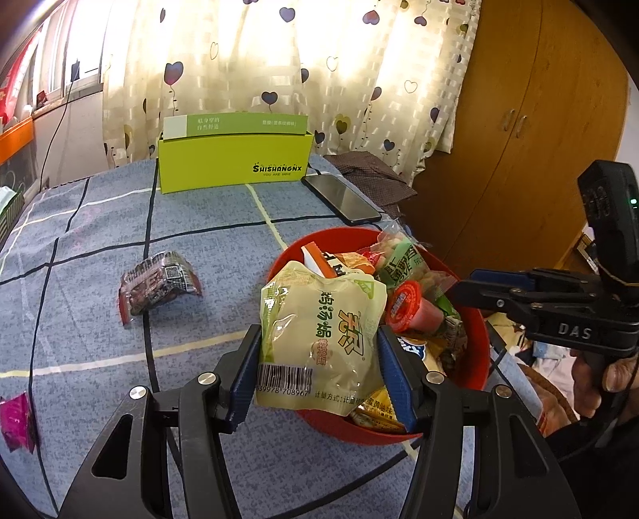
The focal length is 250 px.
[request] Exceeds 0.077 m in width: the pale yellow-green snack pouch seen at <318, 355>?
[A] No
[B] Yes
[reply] [A] No
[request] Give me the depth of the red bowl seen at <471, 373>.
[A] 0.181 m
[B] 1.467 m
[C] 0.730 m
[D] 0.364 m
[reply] [A] 0.181 m
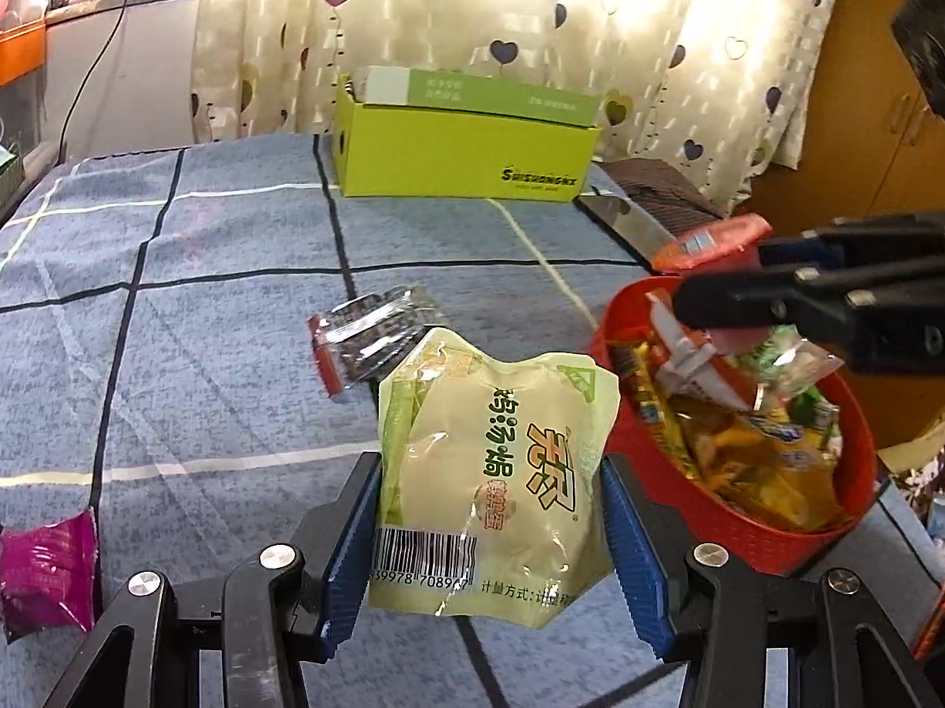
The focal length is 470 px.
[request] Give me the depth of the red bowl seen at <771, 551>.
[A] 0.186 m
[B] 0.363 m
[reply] [A] 0.186 m
